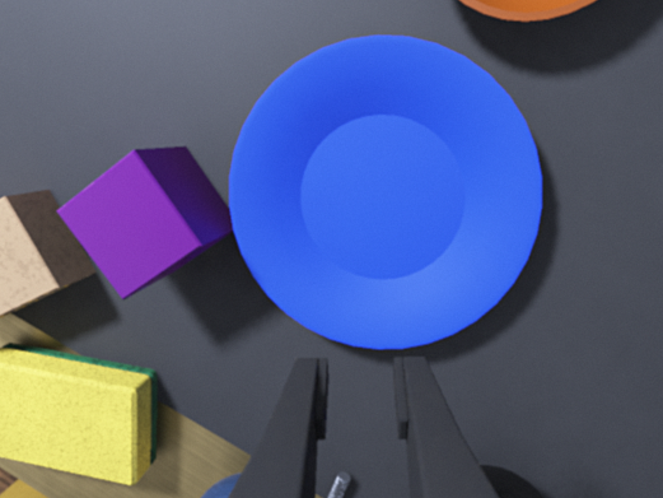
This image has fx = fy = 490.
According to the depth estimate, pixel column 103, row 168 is 11 inches from the camera.
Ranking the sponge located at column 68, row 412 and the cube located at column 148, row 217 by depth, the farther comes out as the sponge.
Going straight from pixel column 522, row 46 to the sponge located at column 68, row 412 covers 12 inches.
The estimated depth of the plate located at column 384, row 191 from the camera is 9 inches.
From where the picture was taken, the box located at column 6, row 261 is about 10 inches away.
